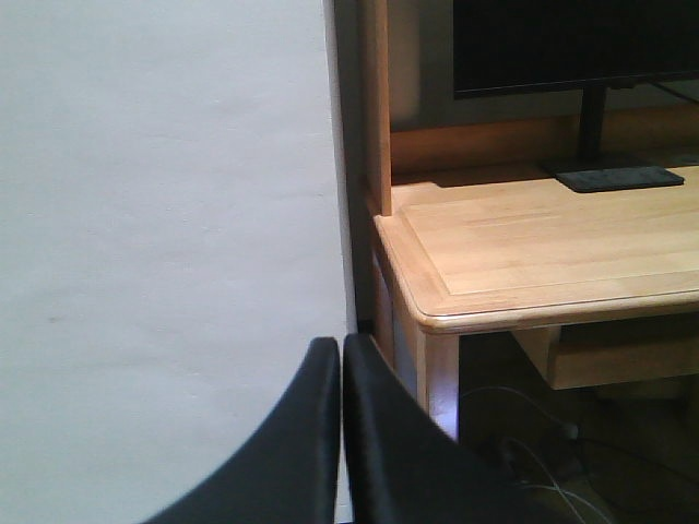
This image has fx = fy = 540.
Checking point (546, 432) against point (265, 369), the farther from the camera turns out to be point (546, 432).
Point (389, 199) has a depth from the camera of 81 centimetres.
Of point (573, 466) and point (558, 167), the shallower in depth is point (558, 167).
